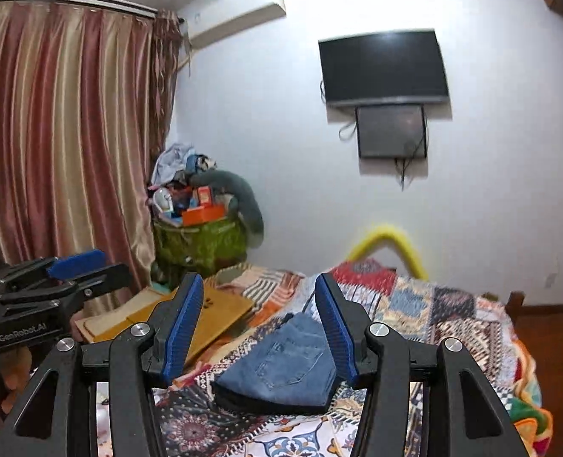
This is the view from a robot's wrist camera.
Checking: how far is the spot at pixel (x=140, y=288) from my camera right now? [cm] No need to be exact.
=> 158 centimetres.
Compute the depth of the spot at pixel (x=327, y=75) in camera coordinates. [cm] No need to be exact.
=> 134 centimetres.
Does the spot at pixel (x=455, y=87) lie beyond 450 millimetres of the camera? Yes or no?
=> Yes.
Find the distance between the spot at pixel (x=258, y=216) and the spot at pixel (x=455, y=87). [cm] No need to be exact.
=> 152 centimetres.
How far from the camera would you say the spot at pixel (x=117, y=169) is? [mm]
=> 1534 millimetres.
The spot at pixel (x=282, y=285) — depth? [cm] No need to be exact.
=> 113 centimetres.
